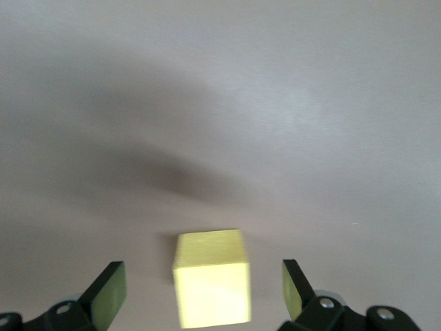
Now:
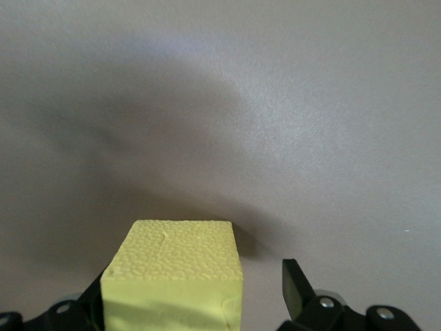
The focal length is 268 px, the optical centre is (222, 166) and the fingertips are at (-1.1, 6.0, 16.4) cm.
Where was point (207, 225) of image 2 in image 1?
[224, 233]
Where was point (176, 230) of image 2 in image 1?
[205, 238]
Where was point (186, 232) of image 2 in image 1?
[211, 239]
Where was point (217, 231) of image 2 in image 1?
[231, 236]
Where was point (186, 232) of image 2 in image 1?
[211, 239]
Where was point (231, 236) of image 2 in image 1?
[240, 238]
